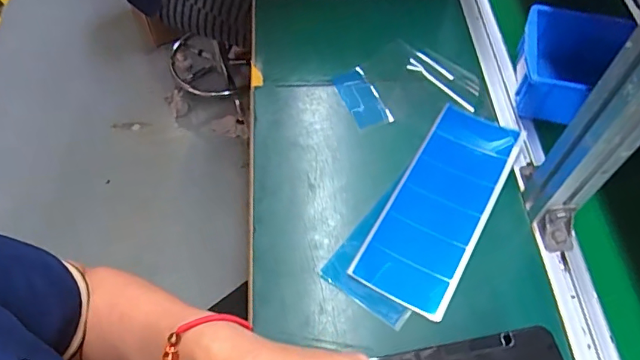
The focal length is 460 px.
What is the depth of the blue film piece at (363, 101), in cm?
59.0
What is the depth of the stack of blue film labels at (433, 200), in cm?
50.6
